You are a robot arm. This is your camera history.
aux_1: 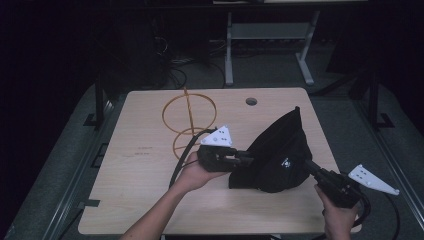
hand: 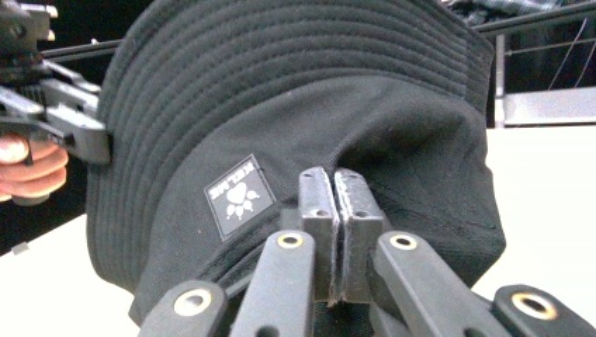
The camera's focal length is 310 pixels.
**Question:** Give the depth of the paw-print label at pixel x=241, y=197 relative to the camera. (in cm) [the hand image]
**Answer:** 11.4

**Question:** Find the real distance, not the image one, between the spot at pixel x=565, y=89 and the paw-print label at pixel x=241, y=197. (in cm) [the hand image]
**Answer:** 168.5

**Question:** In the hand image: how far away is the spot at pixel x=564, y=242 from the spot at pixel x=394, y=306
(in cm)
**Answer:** 25.8

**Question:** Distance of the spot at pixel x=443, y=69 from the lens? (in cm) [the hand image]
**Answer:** 16.9

